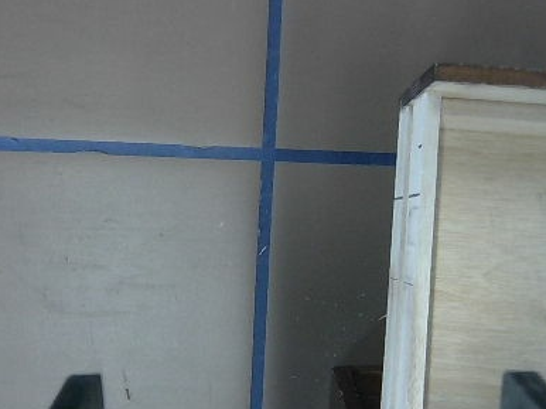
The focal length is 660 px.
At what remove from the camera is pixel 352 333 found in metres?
0.517

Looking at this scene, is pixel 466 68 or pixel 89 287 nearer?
pixel 466 68

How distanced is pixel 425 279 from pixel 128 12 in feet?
0.943

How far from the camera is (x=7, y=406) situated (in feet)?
1.697

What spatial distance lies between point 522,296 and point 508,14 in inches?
8.45

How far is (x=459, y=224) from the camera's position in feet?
1.320

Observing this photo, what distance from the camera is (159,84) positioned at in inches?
19.23

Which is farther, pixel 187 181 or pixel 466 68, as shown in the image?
pixel 187 181

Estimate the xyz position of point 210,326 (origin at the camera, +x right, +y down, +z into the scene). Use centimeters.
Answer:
(-4.9, 9.5, 51.3)

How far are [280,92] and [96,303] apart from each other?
214mm

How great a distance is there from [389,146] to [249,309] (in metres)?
0.164

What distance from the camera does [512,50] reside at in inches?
19.44

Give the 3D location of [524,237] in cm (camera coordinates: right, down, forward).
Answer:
(15.1, 2.0, 40.3)

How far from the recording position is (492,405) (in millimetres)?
397

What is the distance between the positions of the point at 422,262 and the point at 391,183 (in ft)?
0.500

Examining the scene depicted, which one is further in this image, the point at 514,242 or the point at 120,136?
the point at 120,136

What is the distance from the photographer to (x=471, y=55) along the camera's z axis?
49.3 cm

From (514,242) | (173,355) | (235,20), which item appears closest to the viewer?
(514,242)

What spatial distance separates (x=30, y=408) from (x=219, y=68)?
0.305 m

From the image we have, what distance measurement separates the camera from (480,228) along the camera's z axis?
40.3 centimetres

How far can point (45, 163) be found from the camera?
49.3 centimetres

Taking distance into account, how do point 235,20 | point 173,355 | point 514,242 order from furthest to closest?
point 173,355, point 235,20, point 514,242

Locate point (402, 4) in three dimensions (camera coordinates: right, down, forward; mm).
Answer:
(94, -145, 487)
